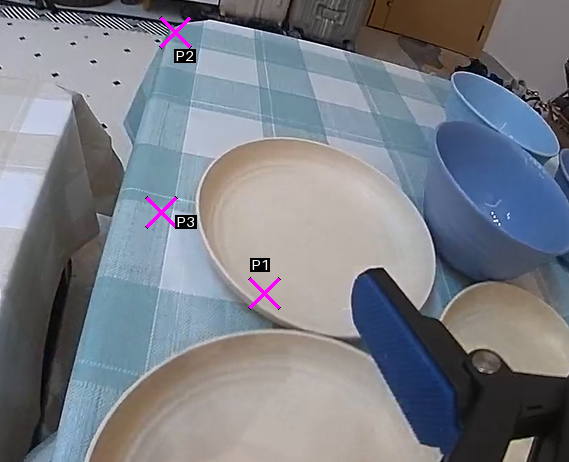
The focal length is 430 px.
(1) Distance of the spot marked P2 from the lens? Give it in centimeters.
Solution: 55.5 cm
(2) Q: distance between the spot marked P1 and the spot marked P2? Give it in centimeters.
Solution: 43.7 cm
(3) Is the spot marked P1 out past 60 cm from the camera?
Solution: no
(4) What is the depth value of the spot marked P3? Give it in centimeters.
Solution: 32.5 cm
